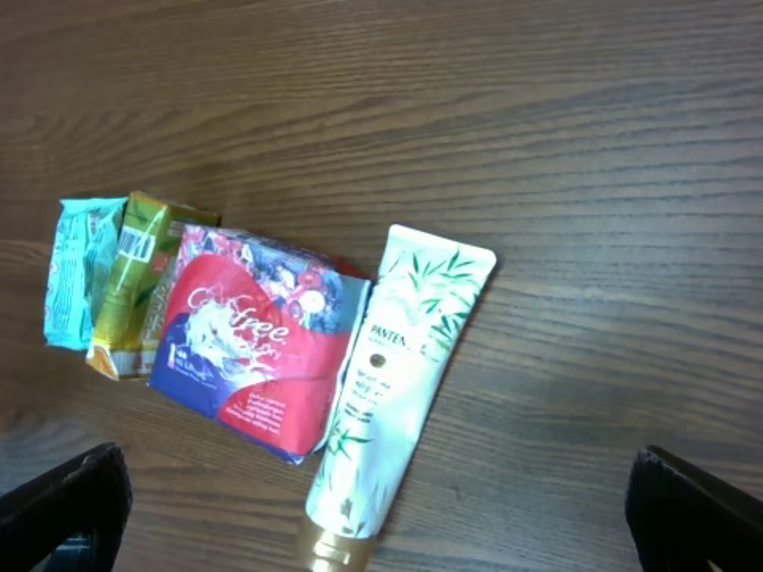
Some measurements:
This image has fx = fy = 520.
- If the gripper is at the image centre, which way, left or right, must it move in the image to reach the teal packet @ <85, 248>?
- Left
- Measuring how far the teal packet @ <85, 248> is from the gold cap @ <333, 547>, with the tape's end hooked on the gold cap @ <333, 547>, which way does the tape run across the photo: left or right?
- Left
